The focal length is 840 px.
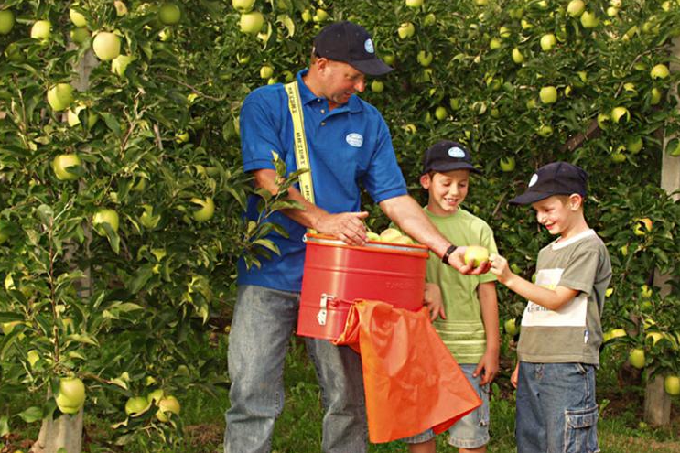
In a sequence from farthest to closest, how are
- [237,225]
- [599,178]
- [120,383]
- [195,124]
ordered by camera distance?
[599,178], [195,124], [237,225], [120,383]

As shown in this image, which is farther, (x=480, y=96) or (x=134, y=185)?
(x=480, y=96)

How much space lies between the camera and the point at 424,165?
3422 millimetres

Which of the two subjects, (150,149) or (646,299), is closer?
(150,149)

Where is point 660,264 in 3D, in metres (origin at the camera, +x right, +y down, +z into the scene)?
(1.56, 0.18, 4.08)

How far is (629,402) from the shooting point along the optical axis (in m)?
4.84

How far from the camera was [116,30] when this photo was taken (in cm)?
243

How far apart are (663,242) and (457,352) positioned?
59.4 inches

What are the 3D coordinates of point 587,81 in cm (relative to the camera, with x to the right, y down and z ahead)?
(132, -77, 447)

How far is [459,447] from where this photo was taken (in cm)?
314

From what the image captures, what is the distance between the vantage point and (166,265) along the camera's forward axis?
255 centimetres

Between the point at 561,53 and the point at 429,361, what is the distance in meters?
2.49

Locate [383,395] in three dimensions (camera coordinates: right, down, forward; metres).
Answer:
(0.13, 0.51, 2.51)

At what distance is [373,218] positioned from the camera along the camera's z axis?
4.46 meters

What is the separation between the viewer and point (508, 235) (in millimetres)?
4637

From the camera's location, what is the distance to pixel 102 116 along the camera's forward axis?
243 cm

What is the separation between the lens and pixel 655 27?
426 cm

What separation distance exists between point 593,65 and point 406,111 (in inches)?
41.9

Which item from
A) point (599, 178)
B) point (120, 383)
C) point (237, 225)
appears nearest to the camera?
point (120, 383)

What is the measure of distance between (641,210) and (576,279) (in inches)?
53.8

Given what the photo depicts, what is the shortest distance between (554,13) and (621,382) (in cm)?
219

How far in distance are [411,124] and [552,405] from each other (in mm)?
2282

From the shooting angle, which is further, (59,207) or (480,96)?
(480,96)
